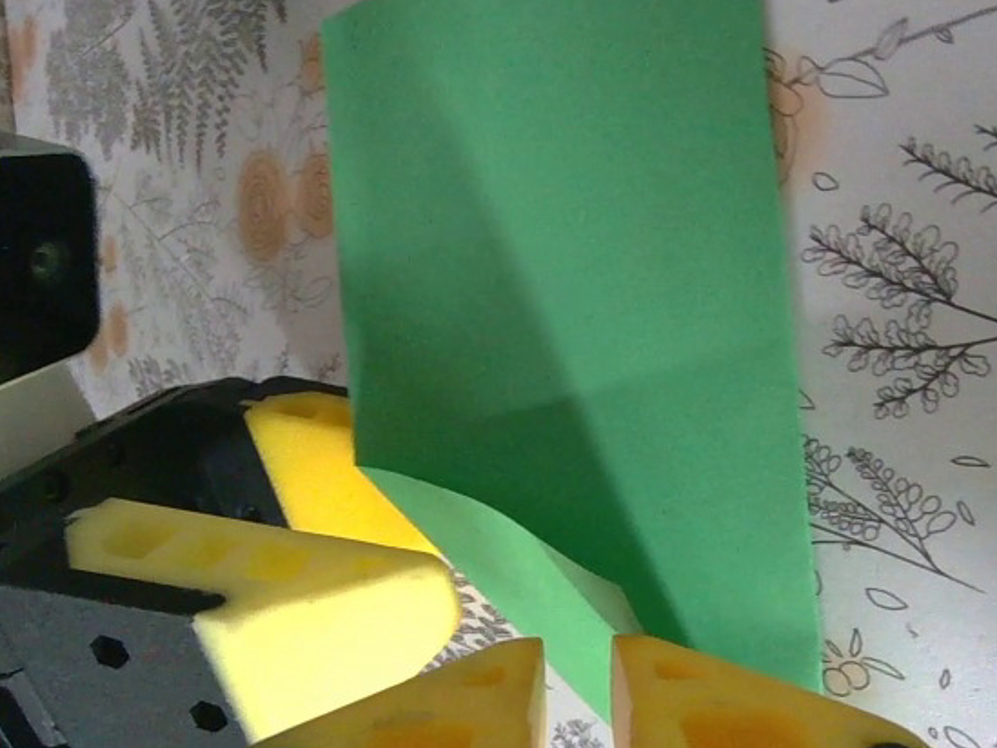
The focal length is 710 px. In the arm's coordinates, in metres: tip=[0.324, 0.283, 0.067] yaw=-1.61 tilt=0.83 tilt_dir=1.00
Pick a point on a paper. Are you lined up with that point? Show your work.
Paper: at (529, 574)
Where the gripper would land if lowered vertically: (763, 581)
Gap right in the picture ≈ -0.044 m
Gap up in the picture ≈ -0.004 m
Picture right, in the arm's axes = (cos(yaw), sin(yaw)) = (cos(-1.61), sin(-1.61)) = (-0.039, -0.999)
Picture up, in the arm's axes = (-sin(yaw), cos(yaw)) = (0.999, -0.039)
Move = gap right × picture right + gap up × picture up = -0.044 × (-0.039, -0.999) + (-0.004) × (0.999, -0.039) = (-0.002, 0.044) m
Target = tip + move = (0.324, 0.283) + (-0.002, 0.044) = (0.322, 0.327) m
Distance to move = √((-0.002)² + 0.044²) = 0.044 m
Lined up (within 0.02 m)? 0.044 ≥ 0.02, so no
